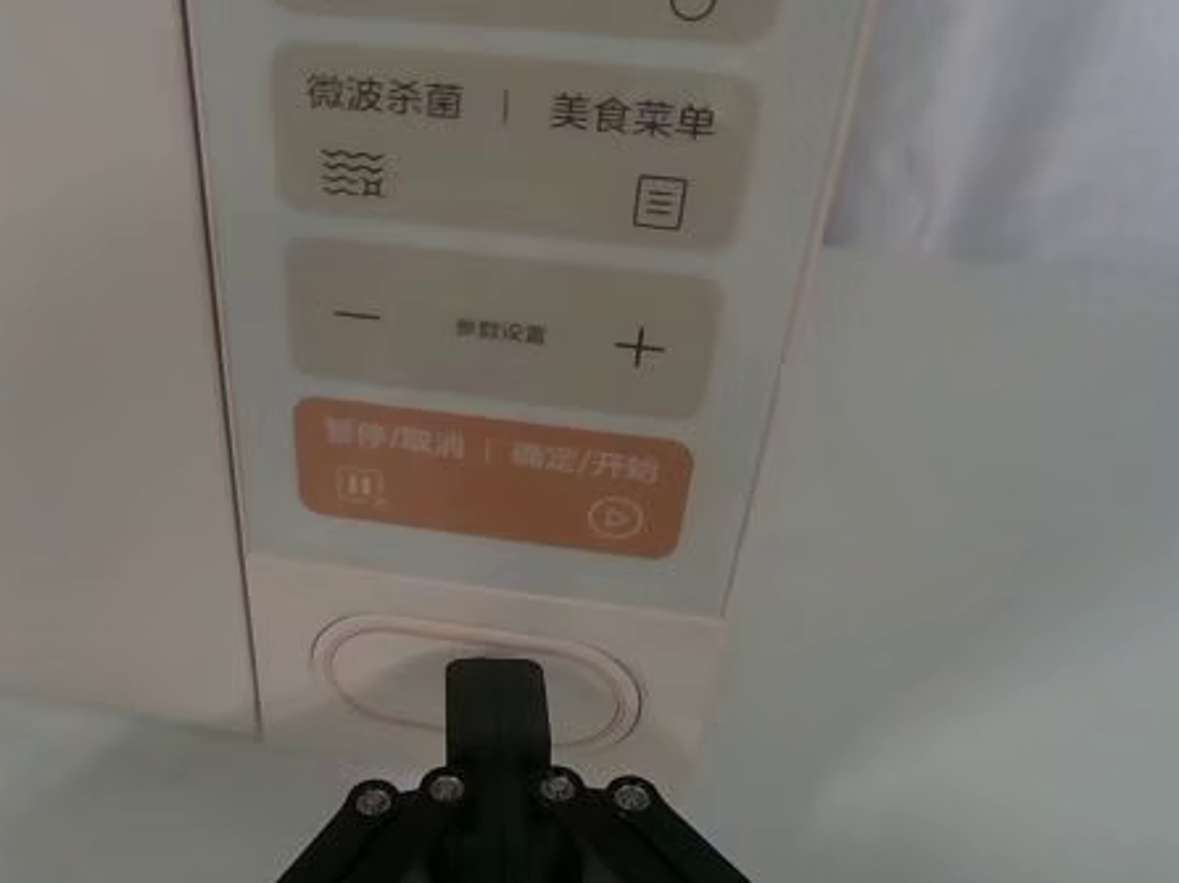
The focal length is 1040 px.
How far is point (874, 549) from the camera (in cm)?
27.0
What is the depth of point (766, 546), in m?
0.27
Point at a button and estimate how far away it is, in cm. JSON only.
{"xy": [391, 676], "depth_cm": 18.4}
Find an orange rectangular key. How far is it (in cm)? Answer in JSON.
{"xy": [494, 475], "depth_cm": 15.5}
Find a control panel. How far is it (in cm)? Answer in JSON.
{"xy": [497, 193], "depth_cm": 13.0}
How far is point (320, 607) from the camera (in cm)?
17.7
